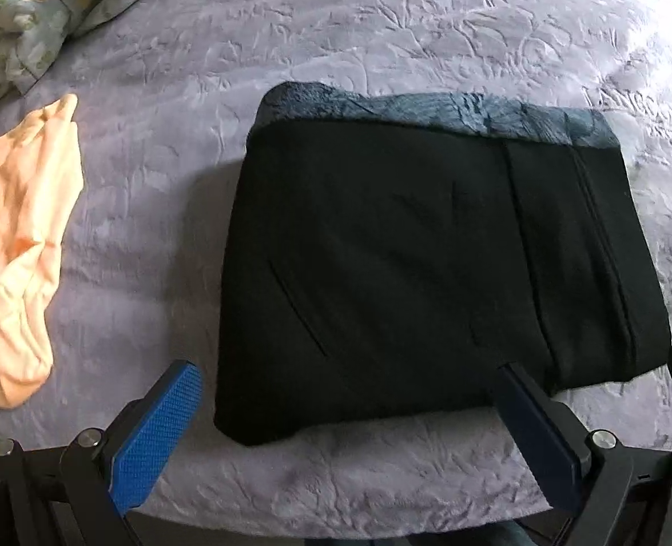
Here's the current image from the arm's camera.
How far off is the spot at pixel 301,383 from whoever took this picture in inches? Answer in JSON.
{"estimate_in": 6.4}

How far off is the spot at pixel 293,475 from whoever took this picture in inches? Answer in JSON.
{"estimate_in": 7.7}

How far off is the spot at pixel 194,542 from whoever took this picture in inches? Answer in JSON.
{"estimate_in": 26.7}

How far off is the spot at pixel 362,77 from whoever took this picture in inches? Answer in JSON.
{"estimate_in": 10.3}

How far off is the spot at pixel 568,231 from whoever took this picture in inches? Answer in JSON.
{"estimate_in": 6.9}

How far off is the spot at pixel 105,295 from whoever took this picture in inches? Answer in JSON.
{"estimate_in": 9.1}

